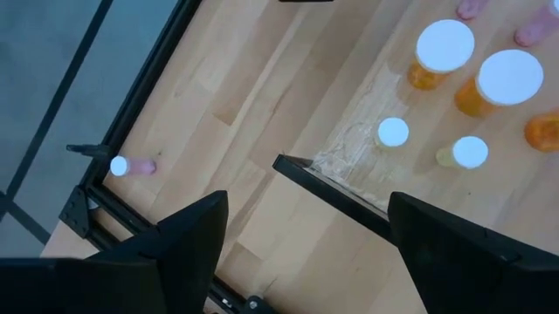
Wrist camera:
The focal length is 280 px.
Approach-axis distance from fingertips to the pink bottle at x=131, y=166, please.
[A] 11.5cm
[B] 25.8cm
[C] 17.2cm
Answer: B
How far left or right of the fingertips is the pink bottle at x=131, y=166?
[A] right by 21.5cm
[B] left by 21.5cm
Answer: B
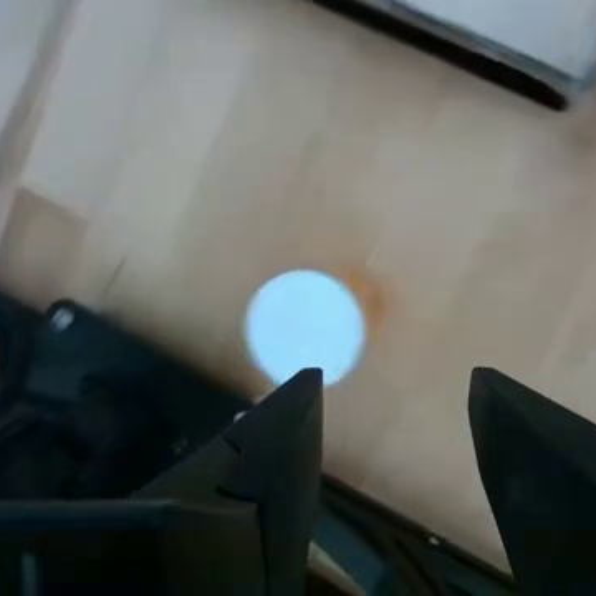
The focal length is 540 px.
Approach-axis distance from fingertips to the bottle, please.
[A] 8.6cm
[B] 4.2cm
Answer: A
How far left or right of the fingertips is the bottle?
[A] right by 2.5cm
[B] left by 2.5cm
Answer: B
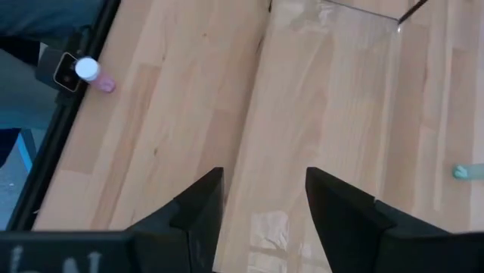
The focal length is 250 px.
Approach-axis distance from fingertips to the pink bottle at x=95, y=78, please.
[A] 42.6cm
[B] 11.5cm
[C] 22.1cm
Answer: C
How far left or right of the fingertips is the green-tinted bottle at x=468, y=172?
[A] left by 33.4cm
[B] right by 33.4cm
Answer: B
